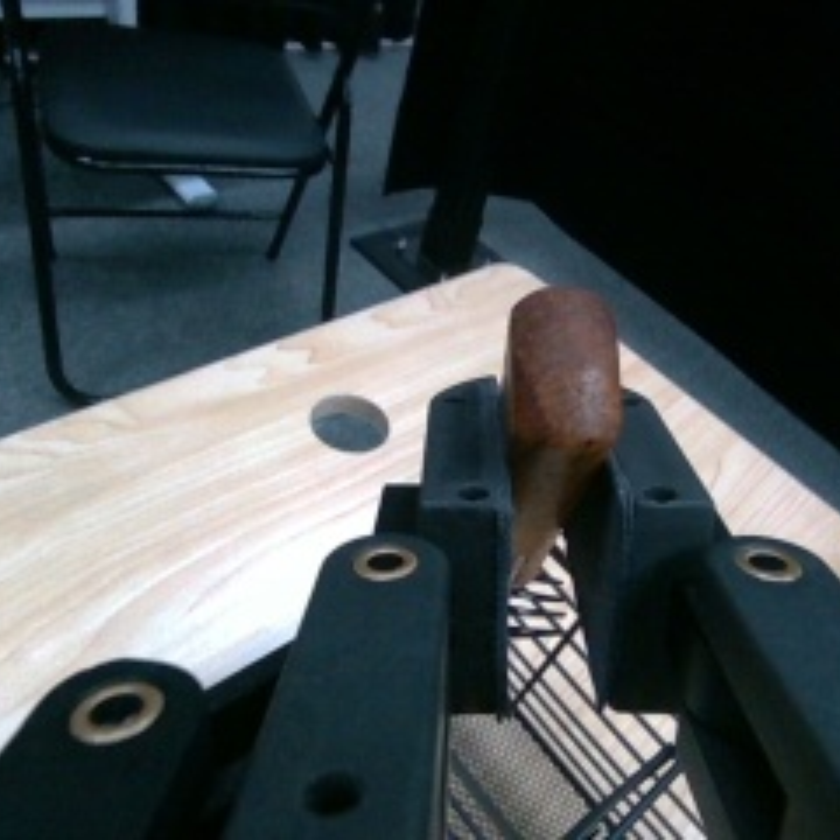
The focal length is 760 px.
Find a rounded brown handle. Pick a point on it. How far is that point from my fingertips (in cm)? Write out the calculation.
Where the fingertips would meet: at (526, 471), depth ≈ 11.4 cm
Rounded brown handle: at (561, 393), depth ≈ 8.3 cm
Forward = object depth - fingertip depth = 8.3 - 11.4 = -3.1 cm
Right of the fingertips ≈ 0.1 cm
Down from the fingertips ≈ -1.0 cm
Distance = sqrt(forward^2 + right^2 + down^2) = sqrt((-3.1)^2 + 0.1^2 + (-1.0)^2) = 3.3 cm
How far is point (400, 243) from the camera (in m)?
1.696
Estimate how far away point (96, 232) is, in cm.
147.4
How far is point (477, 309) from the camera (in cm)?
59.7
